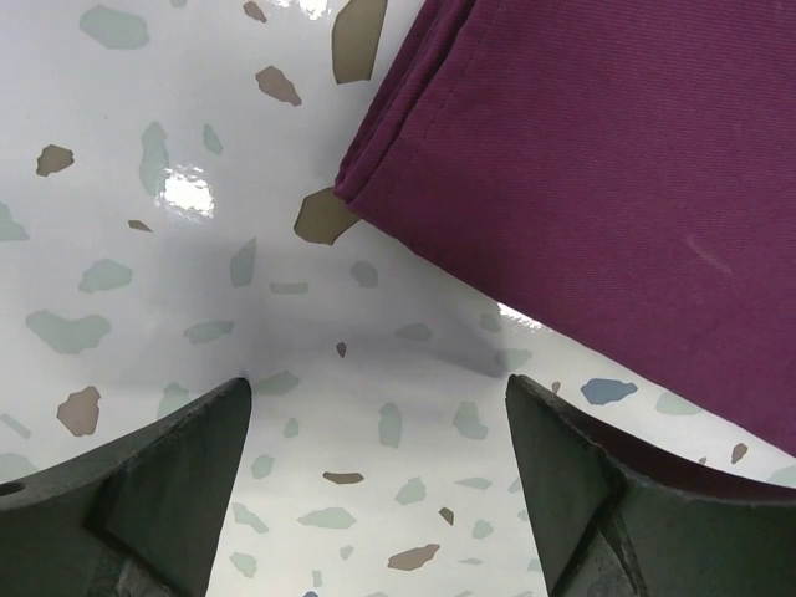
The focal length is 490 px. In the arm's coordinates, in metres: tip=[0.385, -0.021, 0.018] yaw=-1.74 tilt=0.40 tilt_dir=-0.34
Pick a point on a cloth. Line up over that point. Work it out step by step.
Cloth: at (587, 156)
Spot straight below the gripper: (378, 372)
Gap right in the picture ≈ 0.054 m
Gap up in the picture ≈ 0.067 m
Picture right, in the arm's axes = (cos(yaw), sin(yaw)) = (cos(-1.74), sin(-1.74)) = (-0.168, -0.986)
Picture up, in the arm's axes = (-sin(yaw), cos(yaw)) = (0.986, -0.168)
Move = gap right × picture right + gap up × picture up = 0.054 × (-0.168, -0.986) + 0.067 × (0.986, -0.168) = (0.057, -0.065) m
New position = tip + move = (0.385, -0.021) + (0.057, -0.065) = (0.442, -0.086) m
Distance to move = √(0.057² + (-0.065)²) = 0.086 m
Lined up already (within 0.02 m)? 0.086 ≥ 0.02, so no
